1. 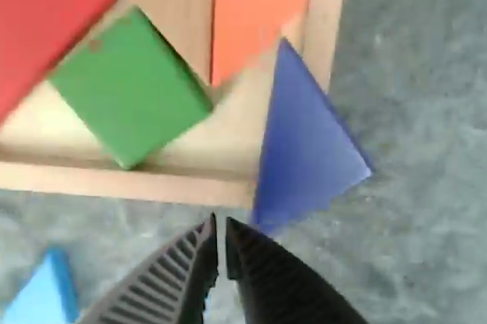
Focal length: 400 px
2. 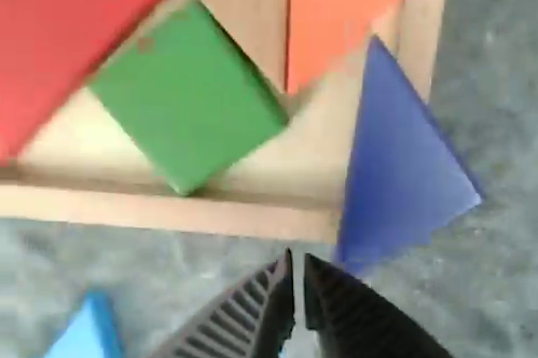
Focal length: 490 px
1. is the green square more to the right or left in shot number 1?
left
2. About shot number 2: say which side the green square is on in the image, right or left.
left
